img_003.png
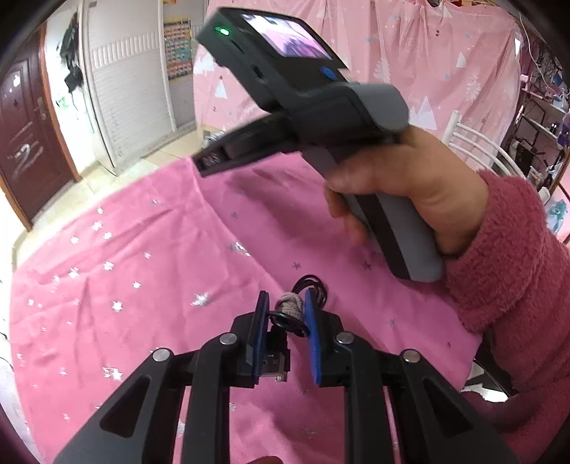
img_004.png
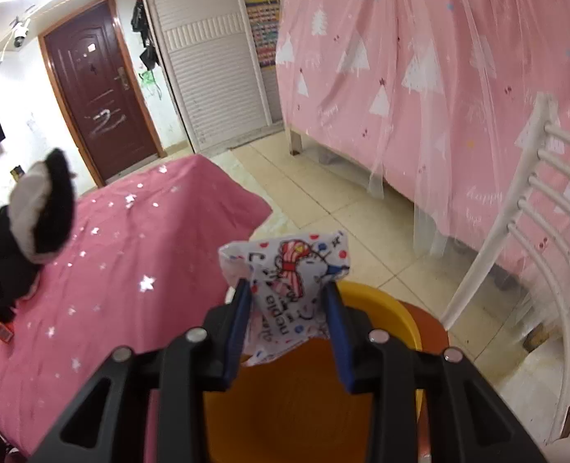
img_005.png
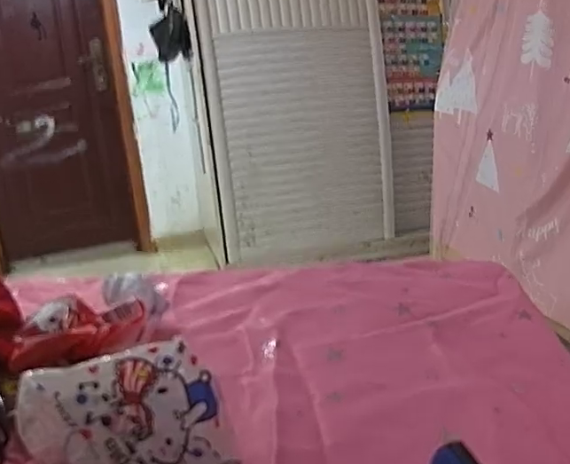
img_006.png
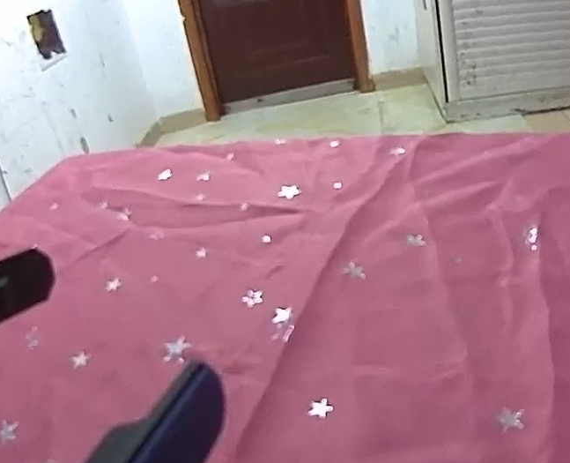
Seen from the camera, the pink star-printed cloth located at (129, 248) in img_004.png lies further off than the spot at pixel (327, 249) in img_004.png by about 4 inches.
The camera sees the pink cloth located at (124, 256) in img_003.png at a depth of 6 inches.
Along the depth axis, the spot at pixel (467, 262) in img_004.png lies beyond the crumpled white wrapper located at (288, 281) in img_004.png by 31 inches.
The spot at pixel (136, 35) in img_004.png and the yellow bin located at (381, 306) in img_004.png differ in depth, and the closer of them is the yellow bin located at (381, 306) in img_004.png.
